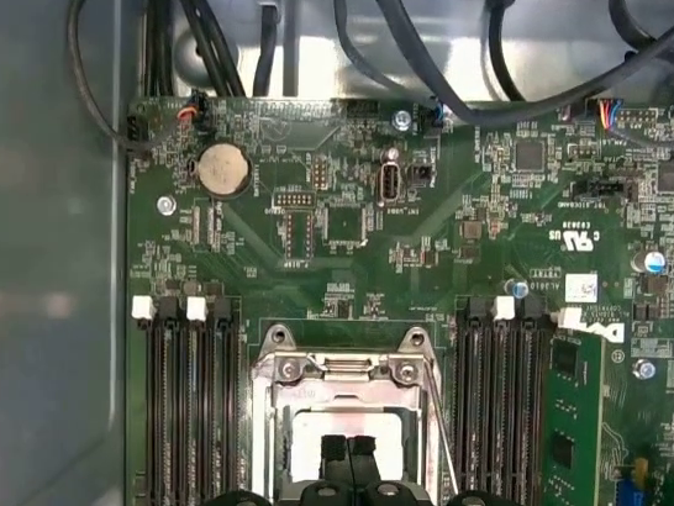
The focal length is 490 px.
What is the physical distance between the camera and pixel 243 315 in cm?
19.6

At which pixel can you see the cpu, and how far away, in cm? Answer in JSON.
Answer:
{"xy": [306, 432], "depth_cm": 18.8}

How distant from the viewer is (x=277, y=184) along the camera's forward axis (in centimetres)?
19.8

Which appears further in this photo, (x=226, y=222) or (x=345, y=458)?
(x=226, y=222)

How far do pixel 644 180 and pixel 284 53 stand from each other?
0.16 metres

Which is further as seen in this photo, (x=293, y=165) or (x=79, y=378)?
(x=293, y=165)

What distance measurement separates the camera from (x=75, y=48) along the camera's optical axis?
6.12 inches

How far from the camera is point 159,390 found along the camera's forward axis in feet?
0.63

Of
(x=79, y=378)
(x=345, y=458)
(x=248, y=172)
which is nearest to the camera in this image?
(x=345, y=458)

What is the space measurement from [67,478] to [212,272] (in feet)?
0.29

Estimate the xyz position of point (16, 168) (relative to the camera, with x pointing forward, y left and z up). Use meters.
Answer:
(0.128, 0.086, 0.023)

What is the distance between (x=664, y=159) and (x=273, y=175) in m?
0.16

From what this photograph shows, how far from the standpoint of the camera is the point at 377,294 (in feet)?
0.65

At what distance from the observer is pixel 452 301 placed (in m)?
0.20

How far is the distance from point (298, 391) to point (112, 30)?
0.515ft

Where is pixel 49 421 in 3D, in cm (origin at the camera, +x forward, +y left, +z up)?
(14.6, 8.9, -5.2)

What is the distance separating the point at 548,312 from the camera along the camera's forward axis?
19.0cm

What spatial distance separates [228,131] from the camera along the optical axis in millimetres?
198
